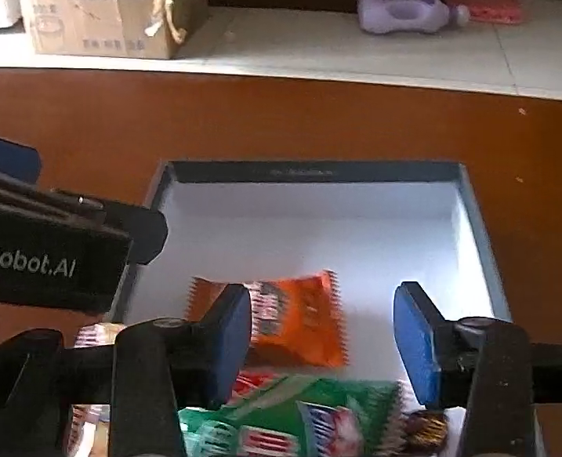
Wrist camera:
Estimate the distance between the camera and the surface at (25,167).
(A) 134 mm
(B) 342 mm
(C) 214 mm
(C) 214 mm
how far away is the surface at (400,34) from the surface at (300,286)
(A) 828 mm
(B) 1477 mm
(B) 1477 mm
Say the depth of the surface at (300,286).
(A) 1532 mm
(B) 865 mm
(C) 276 mm
(D) 489 mm
(C) 276 mm
Which is farther away in this picture, the surface at (560,71) or the surface at (277,186)?
(A) the surface at (560,71)
(B) the surface at (277,186)
(A) the surface at (560,71)
Length of the straight line joining the surface at (25,167) and the surface at (118,127)?
(A) 133 mm
(B) 230 mm
(B) 230 mm
